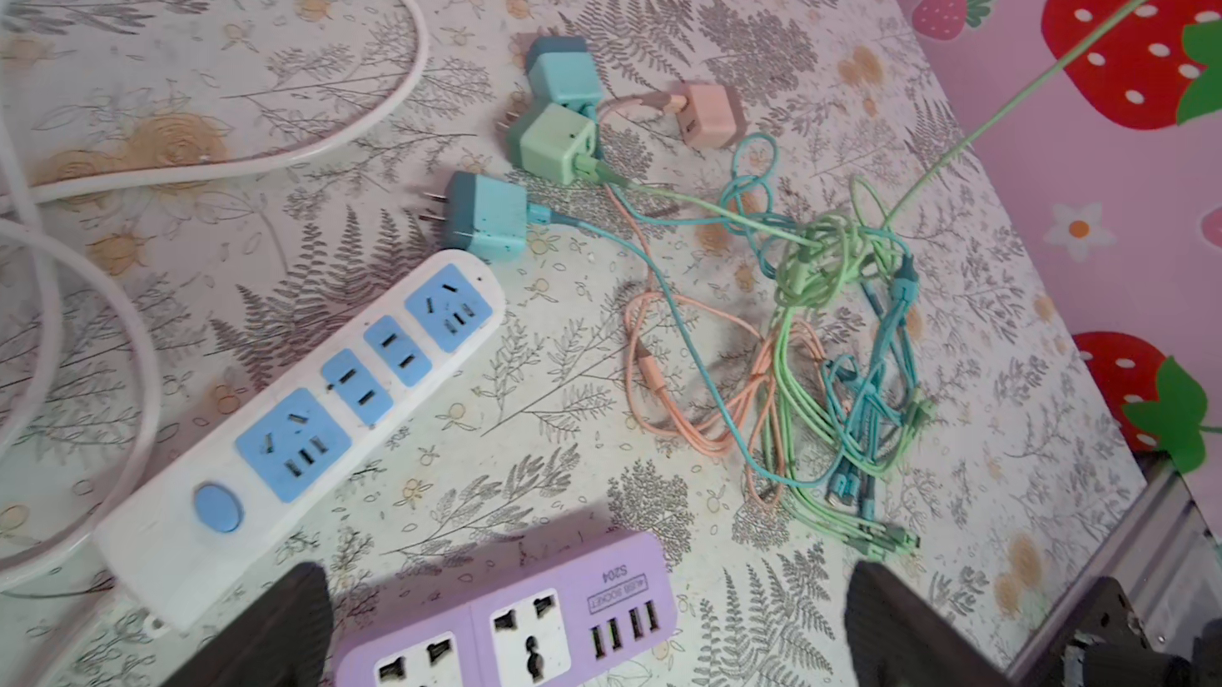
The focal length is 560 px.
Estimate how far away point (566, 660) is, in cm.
25.4
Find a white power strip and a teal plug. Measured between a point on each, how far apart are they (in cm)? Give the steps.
White power strip: pixel (224, 503), depth ~ 22.1 cm
Teal plug: pixel (485, 218), depth ~ 31.3 cm
Gap across the image ~ 14.1 cm
Depth gap = 31.3 - 22.1 = 9.2 cm
Total distance = sqrt(gap across the image**2 + depth gap**2) = sqrt(14.1**2 + 9.2**2) = 16.8 cm
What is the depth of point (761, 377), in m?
0.364
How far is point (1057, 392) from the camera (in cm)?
53.3
